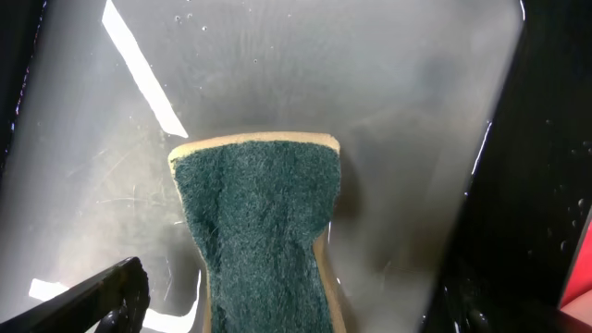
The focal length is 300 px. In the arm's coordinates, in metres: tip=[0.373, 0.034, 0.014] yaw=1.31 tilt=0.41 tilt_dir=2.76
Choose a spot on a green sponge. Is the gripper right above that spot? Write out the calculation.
Green sponge: pixel (260, 222)
Going straight down, the gripper lands at: (293, 273)
Gap right in the image ≈ -0.010 m
Gap up in the image ≈ 0.018 m
Image right, in the arm's axes = (cos(yaw), sin(yaw)) = (cos(1.31), sin(1.31)) = (0.258, 0.966)
Image up, in the arm's axes = (-sin(yaw), cos(yaw)) = (-0.966, 0.258)
Move = gap right × image right + gap up × image up = -0.010 × (0.258, 0.966) + 0.018 × (-0.966, 0.258) = (-0.020, -0.005) m
New position = tip + move = (0.373, 0.034) + (-0.020, -0.005) = (0.353, 0.029) m
Length of the move = √((-0.020)² + (-0.005)²) = 0.021 m
Lined up (within 0.02 m)? 0.021 ≥ 0.02, so no
